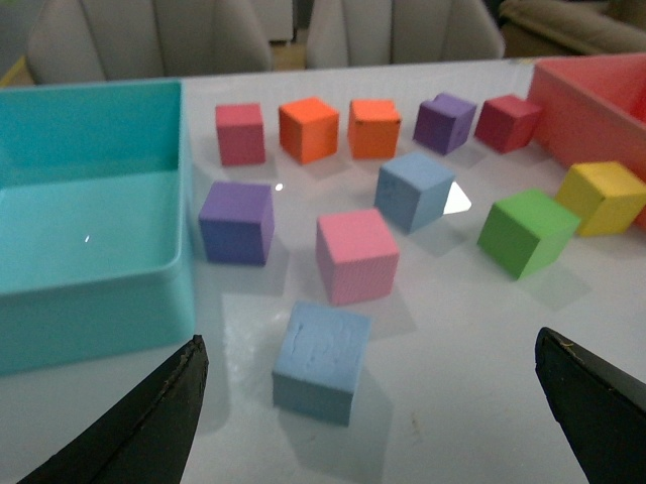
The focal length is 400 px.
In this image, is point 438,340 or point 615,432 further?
point 438,340

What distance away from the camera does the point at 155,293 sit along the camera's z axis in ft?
0.91

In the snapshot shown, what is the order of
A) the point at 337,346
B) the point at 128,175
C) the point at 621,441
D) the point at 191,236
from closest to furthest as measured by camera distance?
1. the point at 621,441
2. the point at 337,346
3. the point at 191,236
4. the point at 128,175

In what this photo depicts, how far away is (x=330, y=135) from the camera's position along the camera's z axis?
1.779 feet

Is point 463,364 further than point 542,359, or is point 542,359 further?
point 463,364

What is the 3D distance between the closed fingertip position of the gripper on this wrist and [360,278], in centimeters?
25.3

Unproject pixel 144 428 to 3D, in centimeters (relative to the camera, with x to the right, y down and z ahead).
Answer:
(-3.2, 3.2, 7.1)

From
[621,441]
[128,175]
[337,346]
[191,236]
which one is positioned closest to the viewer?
[621,441]

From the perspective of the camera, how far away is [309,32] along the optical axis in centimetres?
88.3

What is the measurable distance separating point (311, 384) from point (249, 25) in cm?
80.2

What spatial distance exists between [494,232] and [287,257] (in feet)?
0.70

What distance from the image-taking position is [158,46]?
2.863ft

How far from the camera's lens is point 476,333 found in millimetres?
362

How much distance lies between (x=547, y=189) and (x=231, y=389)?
1.539 feet

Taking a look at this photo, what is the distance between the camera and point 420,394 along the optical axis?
1.040ft

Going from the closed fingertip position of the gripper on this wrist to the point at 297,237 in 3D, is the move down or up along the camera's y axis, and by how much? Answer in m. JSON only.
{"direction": "up", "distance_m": 0.033}

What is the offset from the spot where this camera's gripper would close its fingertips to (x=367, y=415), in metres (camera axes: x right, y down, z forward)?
(0.025, 0.105, 0.201)

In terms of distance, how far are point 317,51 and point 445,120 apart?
452 mm

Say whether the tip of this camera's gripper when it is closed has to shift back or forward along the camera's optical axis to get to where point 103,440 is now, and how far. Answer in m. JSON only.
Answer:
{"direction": "back", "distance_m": 0.035}

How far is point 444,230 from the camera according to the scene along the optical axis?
1.513 ft

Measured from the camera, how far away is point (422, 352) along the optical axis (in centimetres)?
34.5

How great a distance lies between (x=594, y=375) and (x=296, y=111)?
493 millimetres

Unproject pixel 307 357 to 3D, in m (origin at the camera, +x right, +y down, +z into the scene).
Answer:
(-0.010, 0.073, 0.269)

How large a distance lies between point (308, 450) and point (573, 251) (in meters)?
0.36

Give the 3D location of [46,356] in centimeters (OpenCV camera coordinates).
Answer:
(-20.9, 8.2, 30.2)

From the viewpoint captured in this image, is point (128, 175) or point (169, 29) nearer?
point (128, 175)

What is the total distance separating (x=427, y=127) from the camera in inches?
22.62
